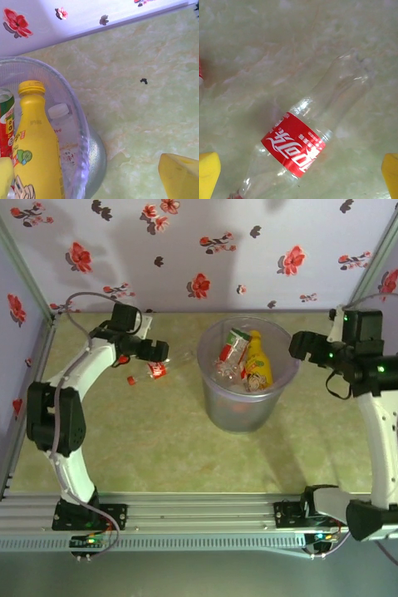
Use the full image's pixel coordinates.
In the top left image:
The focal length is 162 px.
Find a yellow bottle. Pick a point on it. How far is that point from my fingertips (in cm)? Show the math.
Where the fingertips would meet: at (85, 163), depth ~ 9.3 cm
Yellow bottle: at (33, 141), depth ~ 21.7 cm
Forward = object depth - fingertip depth = 21.7 - 9.3 = 12.4 cm
Right of the fingertips ~ -6.7 cm
Down from the fingertips ~ 1.9 cm
Straight-line distance = sqrt(forward**2 + right**2 + down**2) = sqrt(12.4**2 + (-6.7)**2 + 1.9**2) = 14.2 cm
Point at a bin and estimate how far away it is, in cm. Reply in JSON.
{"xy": [80, 124], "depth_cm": 16.1}
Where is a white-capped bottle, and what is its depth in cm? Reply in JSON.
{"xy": [66, 132], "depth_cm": 31.2}
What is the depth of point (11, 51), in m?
0.657
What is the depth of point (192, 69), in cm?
42.5
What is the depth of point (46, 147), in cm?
22.0
